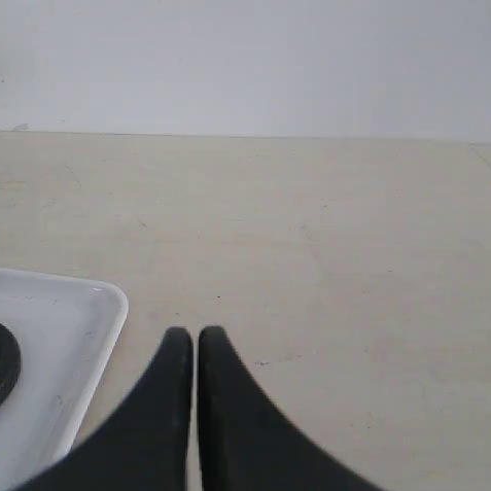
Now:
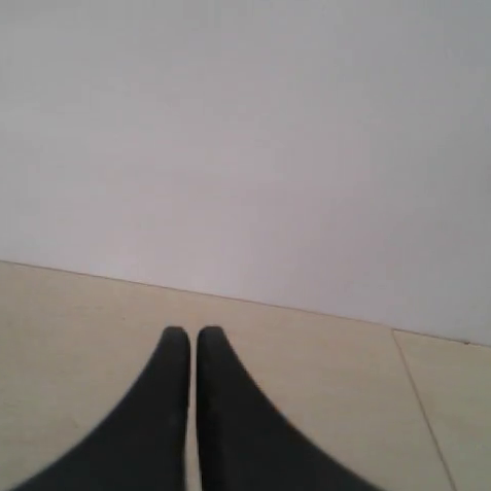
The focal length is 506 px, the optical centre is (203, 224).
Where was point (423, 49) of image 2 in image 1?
out of view
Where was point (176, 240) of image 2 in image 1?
[216, 66]
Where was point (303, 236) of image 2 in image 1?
[348, 32]
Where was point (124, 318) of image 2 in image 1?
[175, 154]
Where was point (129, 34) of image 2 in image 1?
out of view
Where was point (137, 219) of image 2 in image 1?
[172, 47]
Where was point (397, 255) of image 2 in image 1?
[455, 37]
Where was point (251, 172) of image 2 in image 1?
out of view
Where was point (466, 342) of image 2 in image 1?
out of view
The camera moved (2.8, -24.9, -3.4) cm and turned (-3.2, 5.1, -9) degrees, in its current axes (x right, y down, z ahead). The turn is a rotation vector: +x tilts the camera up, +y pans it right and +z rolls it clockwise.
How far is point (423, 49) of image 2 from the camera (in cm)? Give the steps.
Same point in image 1: out of view, so can't triangulate
Estimated depth ≈ 49.3 cm
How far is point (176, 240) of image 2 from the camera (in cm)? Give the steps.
Same point in image 1: (216, 66)
Lens distortion: small
Corrected for the turn = (216, 66) rotated by (3.2, -5.1, 9) degrees = (198, 35)
Parallax in y = 35 - 240 = -205 px
Pixels from centre = 35 - 224 = -189 px
Depth = (focal length * move down - pixels from centre * move ahead) / parallax = (506 * (-24.9) - (-189) * (-3.4)) / (-205) = (-12599.4 - 642.6) / (-205) = -13242 / (-205) = 64.6 cm
